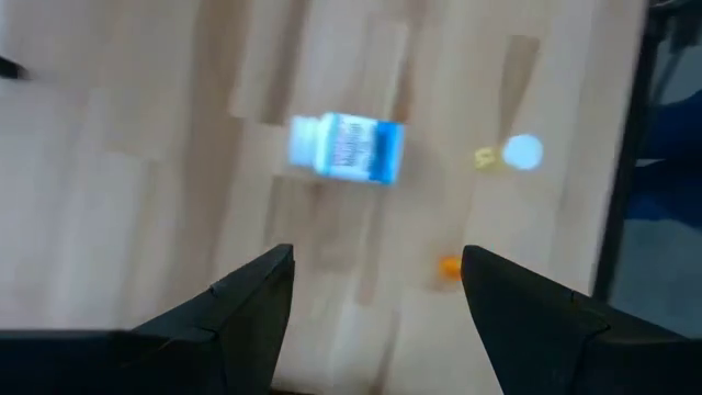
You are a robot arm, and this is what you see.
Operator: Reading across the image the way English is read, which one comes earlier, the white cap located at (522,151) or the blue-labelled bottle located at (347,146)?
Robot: the blue-labelled bottle
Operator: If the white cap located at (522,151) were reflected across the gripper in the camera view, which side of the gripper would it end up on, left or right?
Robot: left
